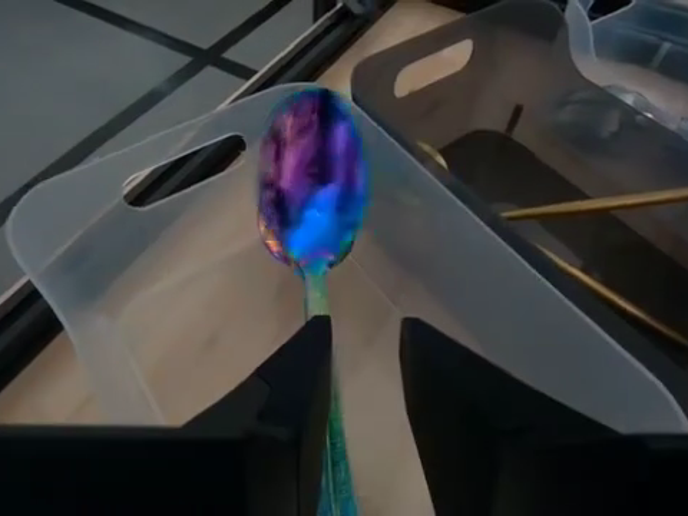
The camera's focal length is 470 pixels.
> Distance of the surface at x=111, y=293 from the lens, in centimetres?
Roughly 21.6 centimetres.
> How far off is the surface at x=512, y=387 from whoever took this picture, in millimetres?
Roughly 71 millimetres.
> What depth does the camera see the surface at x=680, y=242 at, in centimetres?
Roughly 26.2 centimetres.
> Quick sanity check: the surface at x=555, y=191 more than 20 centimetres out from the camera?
Yes.
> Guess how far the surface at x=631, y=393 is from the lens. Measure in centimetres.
Roughly 13.9 centimetres.
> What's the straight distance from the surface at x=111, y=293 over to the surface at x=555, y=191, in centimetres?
Roughly 25.0 centimetres.
